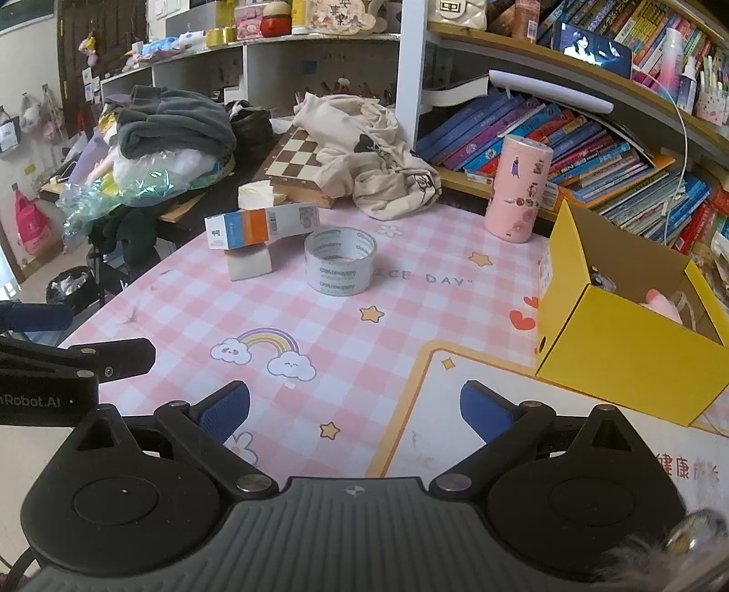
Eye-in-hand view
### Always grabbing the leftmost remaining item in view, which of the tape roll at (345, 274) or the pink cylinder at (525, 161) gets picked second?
the pink cylinder

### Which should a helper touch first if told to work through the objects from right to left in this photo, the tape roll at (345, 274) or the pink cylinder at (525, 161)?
the pink cylinder

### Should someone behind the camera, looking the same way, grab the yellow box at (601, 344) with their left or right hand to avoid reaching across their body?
right

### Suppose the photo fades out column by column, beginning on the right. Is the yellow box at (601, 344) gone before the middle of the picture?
yes

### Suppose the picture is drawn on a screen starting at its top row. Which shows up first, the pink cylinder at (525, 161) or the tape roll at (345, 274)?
the pink cylinder

